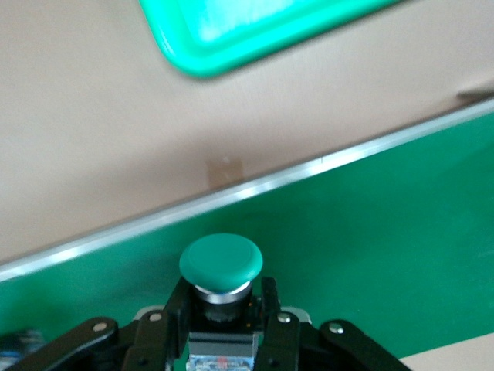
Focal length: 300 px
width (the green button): 3.7 centimeters
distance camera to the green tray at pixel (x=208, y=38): 21.0 centimeters
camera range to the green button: 13.9 centimeters
